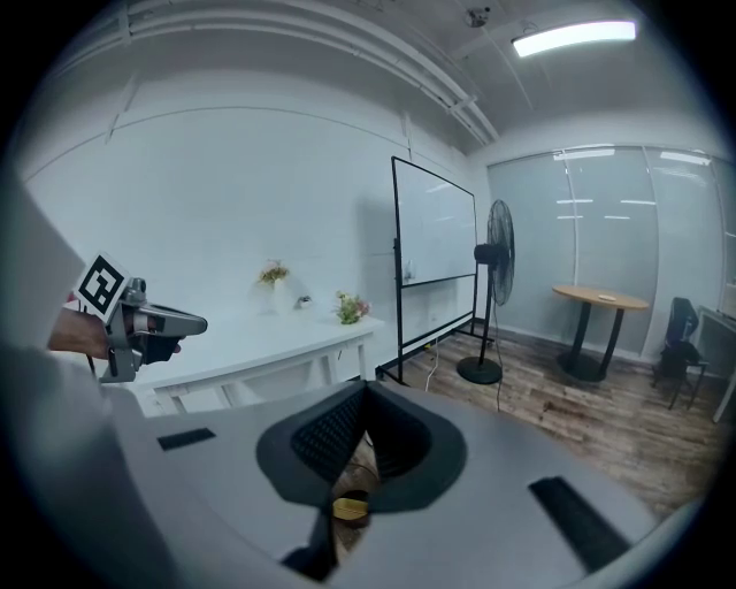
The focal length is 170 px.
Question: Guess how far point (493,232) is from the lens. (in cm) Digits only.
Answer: 109.2

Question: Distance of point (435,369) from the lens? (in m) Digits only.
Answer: 1.504

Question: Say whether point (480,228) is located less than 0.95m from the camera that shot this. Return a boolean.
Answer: False

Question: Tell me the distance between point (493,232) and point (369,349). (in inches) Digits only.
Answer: 47.9

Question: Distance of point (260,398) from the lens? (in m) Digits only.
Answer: 0.955

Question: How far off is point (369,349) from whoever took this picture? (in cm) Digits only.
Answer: 69.6

